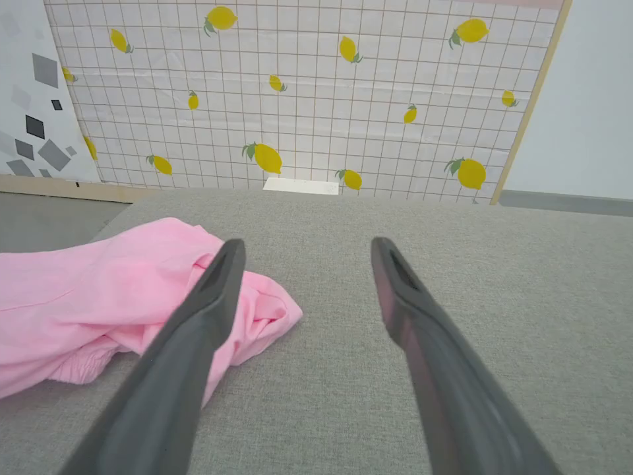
**Question:** Which is further into the scene, the spot at 381,20 or the spot at 6,360?
**Answer:** spot at 381,20

**Question:** Which is further into the scene, the spot at 124,287 or the spot at 72,208?
**Answer:** spot at 72,208

**Question:** Which is further into the scene, the spot at 626,190 or the spot at 150,115?
**Answer:** spot at 626,190

